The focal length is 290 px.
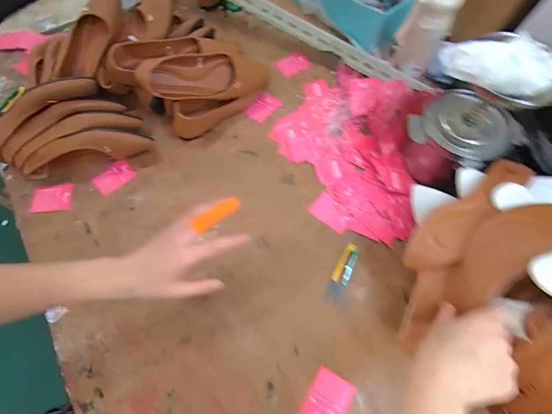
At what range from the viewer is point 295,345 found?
448mm

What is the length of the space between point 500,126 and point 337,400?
0.475 meters

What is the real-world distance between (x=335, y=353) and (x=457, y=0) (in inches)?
24.78

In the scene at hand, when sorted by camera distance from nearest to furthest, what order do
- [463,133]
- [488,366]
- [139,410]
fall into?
[488,366], [139,410], [463,133]

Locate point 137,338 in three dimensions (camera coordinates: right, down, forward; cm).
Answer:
(-21.4, 20.3, 45.4)

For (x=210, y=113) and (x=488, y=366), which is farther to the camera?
(x=210, y=113)

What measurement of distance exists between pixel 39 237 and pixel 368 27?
2.776 ft

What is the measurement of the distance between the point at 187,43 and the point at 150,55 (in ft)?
0.281

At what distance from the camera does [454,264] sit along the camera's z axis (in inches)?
15.71

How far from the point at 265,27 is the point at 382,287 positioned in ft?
2.256

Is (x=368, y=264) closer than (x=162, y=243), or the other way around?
(x=162, y=243)

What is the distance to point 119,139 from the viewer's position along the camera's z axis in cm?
55.2

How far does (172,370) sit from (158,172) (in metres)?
0.361

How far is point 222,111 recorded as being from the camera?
0.601 m

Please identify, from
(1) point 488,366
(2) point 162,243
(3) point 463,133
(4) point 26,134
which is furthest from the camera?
(4) point 26,134

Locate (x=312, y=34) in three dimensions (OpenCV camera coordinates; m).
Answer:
(0.078, -0.365, 0.624)

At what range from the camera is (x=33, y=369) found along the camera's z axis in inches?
46.66

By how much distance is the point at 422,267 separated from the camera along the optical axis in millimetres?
413

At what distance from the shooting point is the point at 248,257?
0.500 meters

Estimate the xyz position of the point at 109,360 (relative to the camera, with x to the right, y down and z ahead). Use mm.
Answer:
(-252, 233, 446)

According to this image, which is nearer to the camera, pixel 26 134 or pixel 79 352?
pixel 79 352

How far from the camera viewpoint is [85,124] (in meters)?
0.537

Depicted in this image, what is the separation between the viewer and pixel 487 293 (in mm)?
379
